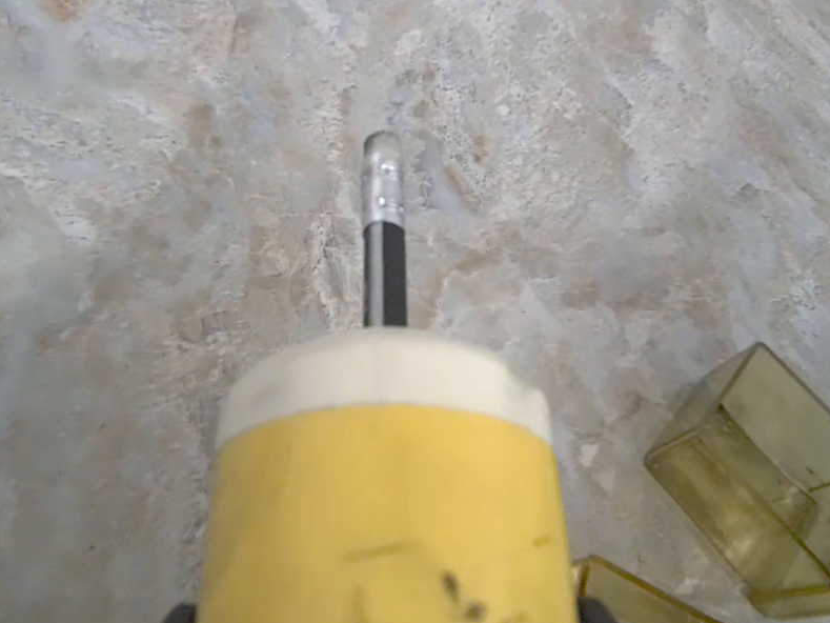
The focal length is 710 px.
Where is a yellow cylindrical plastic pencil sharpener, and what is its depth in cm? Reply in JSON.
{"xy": [382, 526], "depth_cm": 7.4}
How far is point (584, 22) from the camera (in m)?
0.315
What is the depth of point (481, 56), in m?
0.286
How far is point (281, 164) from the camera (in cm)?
23.4
